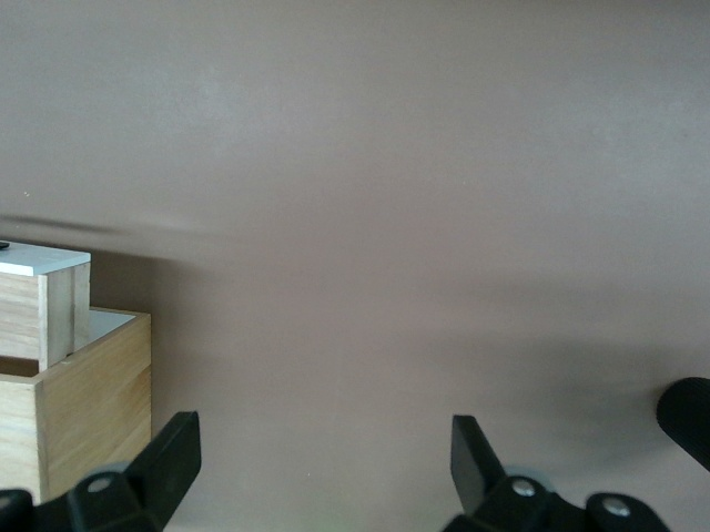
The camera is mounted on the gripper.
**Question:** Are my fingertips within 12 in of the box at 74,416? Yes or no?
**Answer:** no

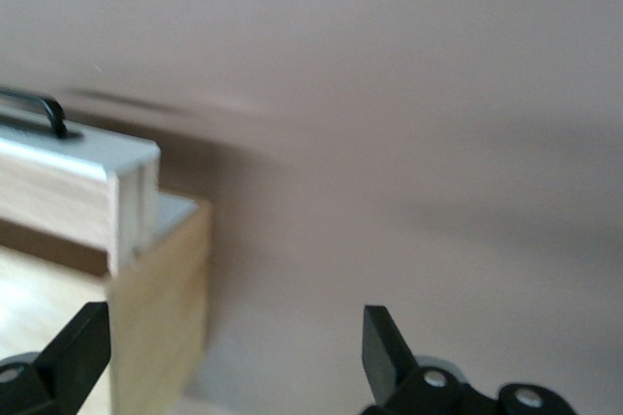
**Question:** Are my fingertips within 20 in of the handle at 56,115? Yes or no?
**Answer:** yes

